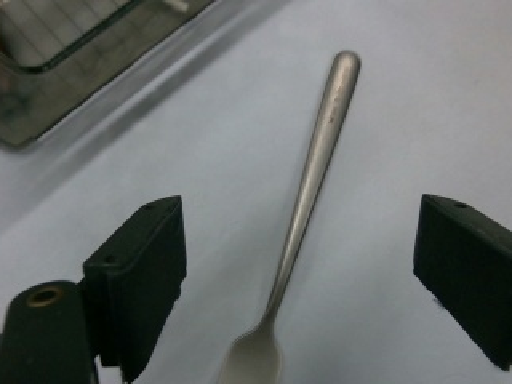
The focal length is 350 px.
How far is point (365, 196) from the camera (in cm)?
15.5
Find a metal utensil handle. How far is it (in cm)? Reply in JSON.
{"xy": [343, 76], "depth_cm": 16.2}
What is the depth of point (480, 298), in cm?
7.7
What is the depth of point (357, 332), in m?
0.14
